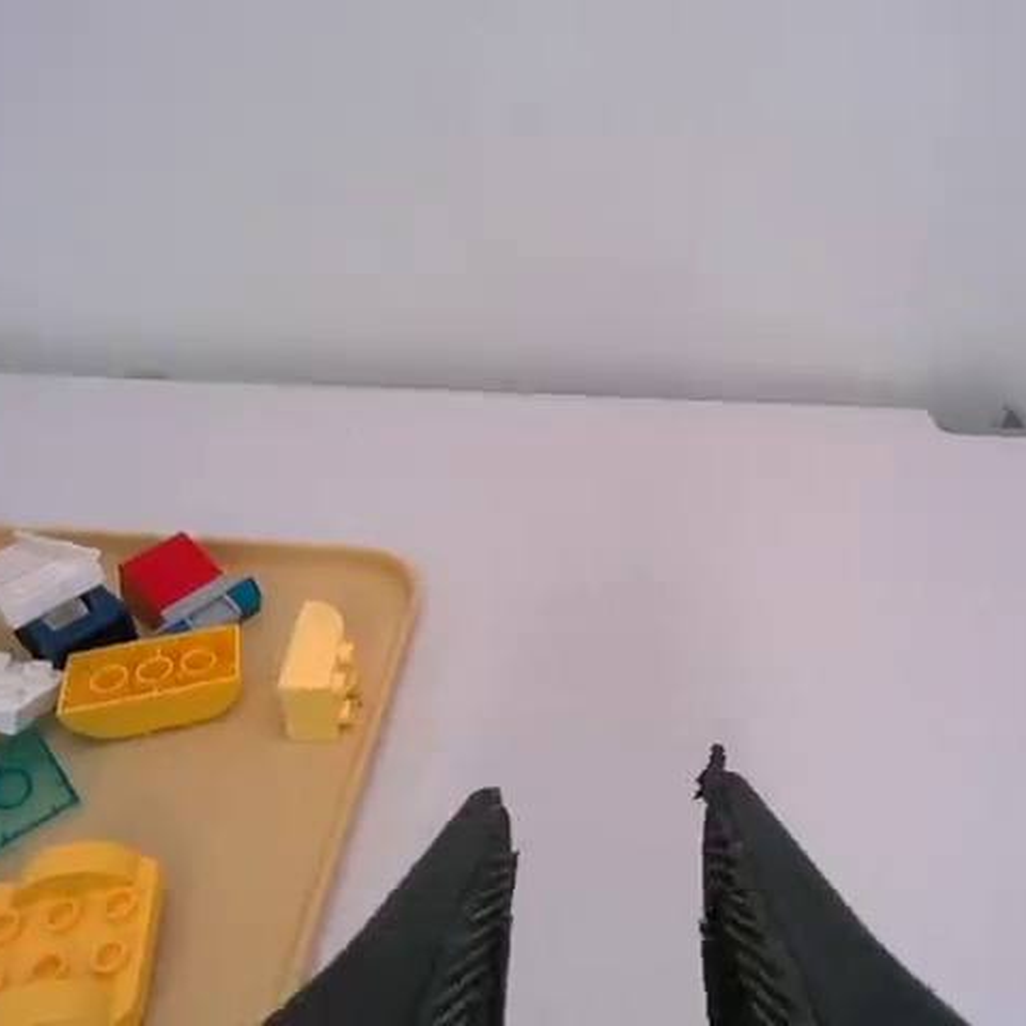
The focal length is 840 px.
* **the orange block at pixel x=157, y=685 breadth:** 4 centimetres.
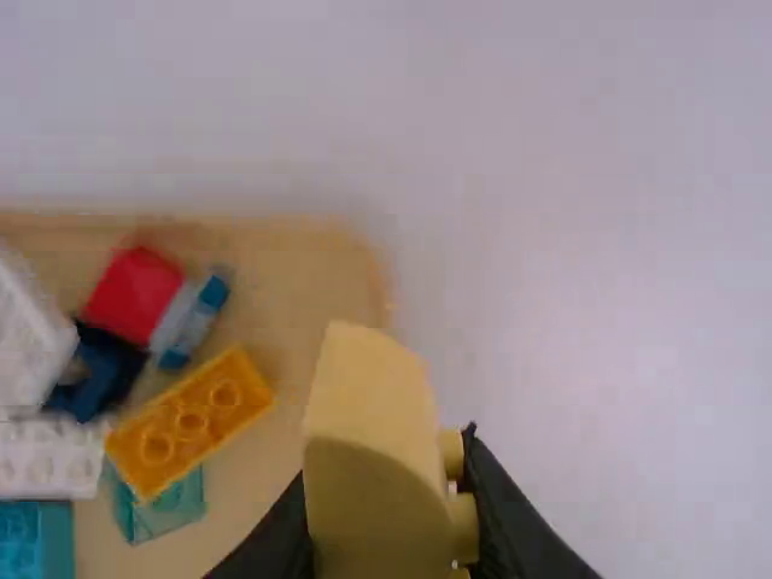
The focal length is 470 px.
* **the orange-yellow brick breadth:** 3 centimetres.
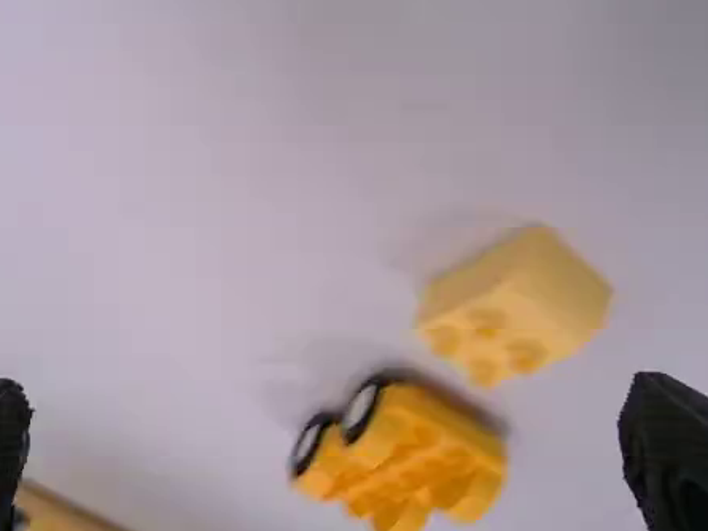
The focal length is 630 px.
* **the studded yellow block breadth:** 5 centimetres.
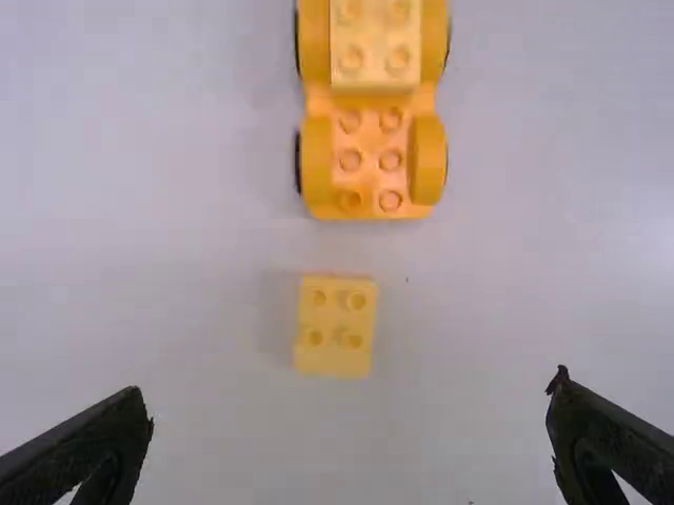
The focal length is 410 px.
* **the loose yellow block breadth:** 3 centimetres.
